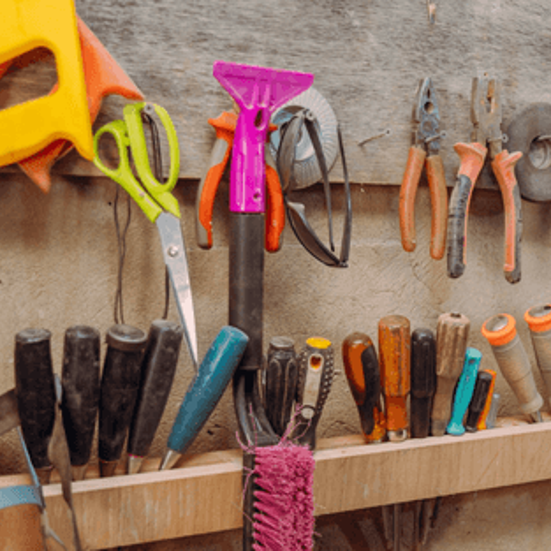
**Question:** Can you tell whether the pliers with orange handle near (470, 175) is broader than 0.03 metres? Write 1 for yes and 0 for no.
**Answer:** 1

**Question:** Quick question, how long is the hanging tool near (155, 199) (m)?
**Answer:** About 0.21 metres

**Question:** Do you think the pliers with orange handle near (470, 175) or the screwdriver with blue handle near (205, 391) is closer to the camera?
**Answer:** The screwdriver with blue handle

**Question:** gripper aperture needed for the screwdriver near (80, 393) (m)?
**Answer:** About 0.03 metres

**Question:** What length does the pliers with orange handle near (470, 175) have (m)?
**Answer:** About 0.19 metres

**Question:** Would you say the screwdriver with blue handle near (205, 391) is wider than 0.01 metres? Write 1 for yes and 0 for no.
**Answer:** 1

